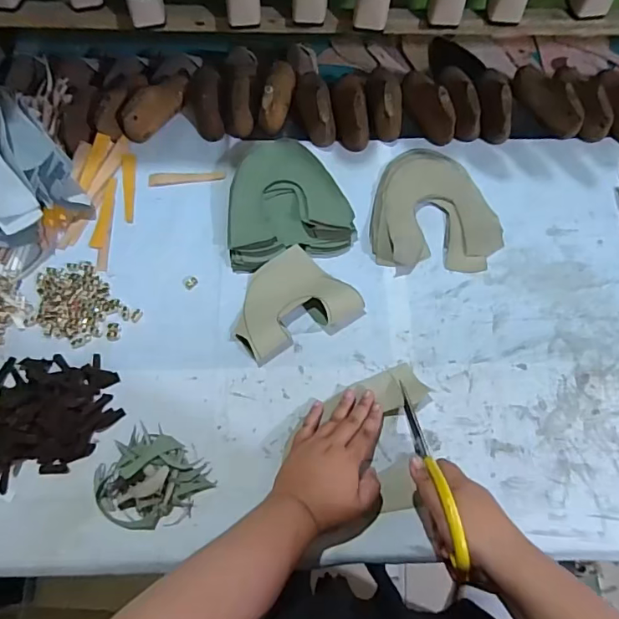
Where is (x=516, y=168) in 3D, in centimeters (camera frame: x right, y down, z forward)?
(30.2, -20.6, 72.2)

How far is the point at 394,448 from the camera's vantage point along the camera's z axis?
57.9 centimetres

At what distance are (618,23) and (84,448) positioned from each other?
927mm

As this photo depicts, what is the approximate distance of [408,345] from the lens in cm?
62.6

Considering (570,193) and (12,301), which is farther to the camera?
(570,193)

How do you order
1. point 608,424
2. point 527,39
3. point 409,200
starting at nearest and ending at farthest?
point 608,424 < point 409,200 < point 527,39

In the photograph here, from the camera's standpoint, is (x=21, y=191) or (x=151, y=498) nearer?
(x=151, y=498)

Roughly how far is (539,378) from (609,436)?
3.83 inches

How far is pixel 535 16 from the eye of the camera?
0.70 meters

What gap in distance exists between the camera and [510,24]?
2.273ft

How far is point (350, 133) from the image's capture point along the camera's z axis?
0.72 metres

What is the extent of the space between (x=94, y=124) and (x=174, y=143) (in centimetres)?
11.6

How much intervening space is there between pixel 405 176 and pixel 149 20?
0.42m

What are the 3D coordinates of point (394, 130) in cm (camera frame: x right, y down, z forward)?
(12.6, -26.6, 72.8)

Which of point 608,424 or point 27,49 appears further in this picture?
point 27,49

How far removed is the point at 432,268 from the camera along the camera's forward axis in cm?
66.9

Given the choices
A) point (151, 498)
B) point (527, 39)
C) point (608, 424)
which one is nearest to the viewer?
point (151, 498)

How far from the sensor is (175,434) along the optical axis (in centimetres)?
58.2

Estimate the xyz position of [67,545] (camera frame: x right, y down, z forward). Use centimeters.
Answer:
(-26.8, 26.1, 53.1)

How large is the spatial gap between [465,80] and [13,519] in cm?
82.7

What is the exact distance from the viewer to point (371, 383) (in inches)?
23.75

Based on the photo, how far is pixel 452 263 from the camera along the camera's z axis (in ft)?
2.20

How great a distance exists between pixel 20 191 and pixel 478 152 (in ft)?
2.10
